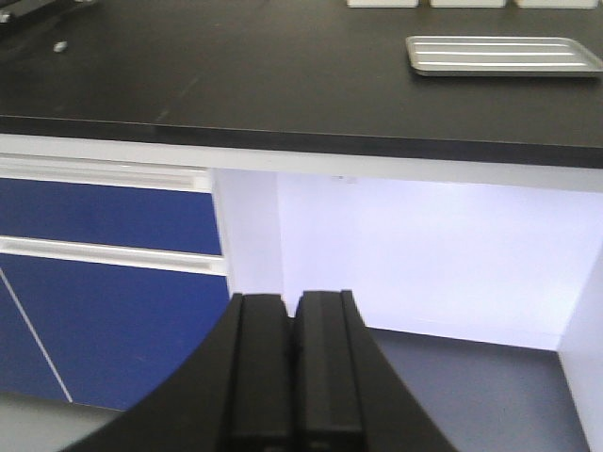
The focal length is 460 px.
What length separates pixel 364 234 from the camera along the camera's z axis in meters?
1.027

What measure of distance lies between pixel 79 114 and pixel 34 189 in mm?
156

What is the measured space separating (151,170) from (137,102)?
3.38 inches

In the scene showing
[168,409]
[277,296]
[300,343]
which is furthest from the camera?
[277,296]

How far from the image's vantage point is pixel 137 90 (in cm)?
60.3

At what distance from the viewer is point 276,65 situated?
65.8 centimetres

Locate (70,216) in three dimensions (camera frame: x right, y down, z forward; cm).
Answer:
(-31.2, 1.3, 65.9)

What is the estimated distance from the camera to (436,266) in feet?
3.443

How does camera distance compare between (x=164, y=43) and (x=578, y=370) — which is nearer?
(x=164, y=43)

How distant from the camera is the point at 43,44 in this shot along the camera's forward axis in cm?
77.7

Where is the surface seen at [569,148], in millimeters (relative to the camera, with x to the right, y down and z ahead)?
(271, -58, 459)

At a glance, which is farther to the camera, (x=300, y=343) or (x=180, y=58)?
(x=180, y=58)

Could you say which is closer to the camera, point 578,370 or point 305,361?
point 305,361

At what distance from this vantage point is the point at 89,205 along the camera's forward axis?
641mm

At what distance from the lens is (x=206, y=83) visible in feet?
2.009

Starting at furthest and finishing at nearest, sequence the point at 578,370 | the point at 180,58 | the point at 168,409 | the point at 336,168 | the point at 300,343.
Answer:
the point at 578,370 > the point at 180,58 > the point at 336,168 > the point at 300,343 > the point at 168,409

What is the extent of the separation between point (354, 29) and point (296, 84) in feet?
0.829

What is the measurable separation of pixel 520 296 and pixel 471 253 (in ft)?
0.516

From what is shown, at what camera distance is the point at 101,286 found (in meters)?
0.730

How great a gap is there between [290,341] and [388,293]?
1044 millimetres

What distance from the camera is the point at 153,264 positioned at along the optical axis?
69.0cm

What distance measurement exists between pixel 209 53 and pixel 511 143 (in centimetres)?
45.6

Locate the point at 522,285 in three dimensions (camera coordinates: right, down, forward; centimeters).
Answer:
(50.7, 17.4, 103.5)
